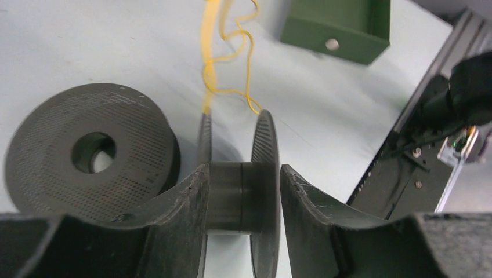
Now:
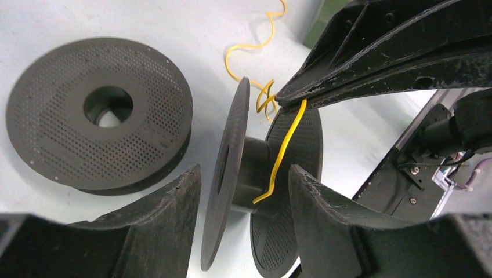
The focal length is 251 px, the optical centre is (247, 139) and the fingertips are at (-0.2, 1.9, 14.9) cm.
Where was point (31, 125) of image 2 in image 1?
[28, 185]
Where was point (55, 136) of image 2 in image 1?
[51, 191]
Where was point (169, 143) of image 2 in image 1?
[155, 178]
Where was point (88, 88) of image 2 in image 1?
[72, 139]
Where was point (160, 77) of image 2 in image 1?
[137, 114]
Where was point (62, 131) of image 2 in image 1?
[56, 185]
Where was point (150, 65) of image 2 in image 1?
[126, 103]
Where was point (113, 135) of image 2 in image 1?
[102, 180]
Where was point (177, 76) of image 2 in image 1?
[153, 109]
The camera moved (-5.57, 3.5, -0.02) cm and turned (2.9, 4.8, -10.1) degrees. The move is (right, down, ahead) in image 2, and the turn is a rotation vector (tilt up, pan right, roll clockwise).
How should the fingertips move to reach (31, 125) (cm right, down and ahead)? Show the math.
Same point in image 1: (28, 185)
Lens distortion: small
Corrected for the turn = (28, 185) rotated by (-2.9, -4.8, 10.1) degrees = (-20, 158)
Disparity in x = -20 - 31 = -51 px
Pixels from centre = -20 - 247 = -267 px
Depth = (focal length × move right - pixels from centre × move ahead) / disparity = (251 × (-5.57) - (-267) × (-0.02)) / (-51) = (-1398.07 - 5.34) / (-51) = -1403.41 / (-51) = 27.5 cm
Right of the camera ≈ -24.1 cm
Down from the camera ≈ -1.5 cm
From the fingertips = (right, down, depth) - fingertips = (-24.1, -1.5, 27.5) - (-0.2, 1.9, 14.9) = (-23.9, -3.4, 12.6) cm
Would closing now pinch that exact spot? no
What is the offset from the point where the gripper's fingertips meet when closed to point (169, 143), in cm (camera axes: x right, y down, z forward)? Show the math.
Same point in image 1: (155, 178)
Lens distortion: small
Corrected for the turn = (155, 178) rotated by (-2.9, -4.8, 10.1) degrees = (123, 173)
Disparity in x = 123 - 169 = -46 px
Pixels from centre = 123 - 247 = -124 px
Depth = (focal length × move right - pixels from centre × move ahead) / disparity = (251 × (-5.57) - (-124) × (-0.02)) / (-46) = (-1398.07 - 2.48) / (-46) = -1400.55 / (-46) = 30.4 cm
Right of the camera = (x - centre x) × depth / focal length = (169 - 247) × 30.4 / 251 = -9.4 cm
Down from the camera = (y - centre y) × depth / focal length = (143 - 139) × 30.4 / 251 = 0.5 cm
From the fingertips = (right, down, depth) - fingertips = (-9.4, 0.5, 30.4) - (-0.2, 1.9, 14.9) = (-9.2, -1.4, 15.5) cm
Would closing now pinch that exact spot? no
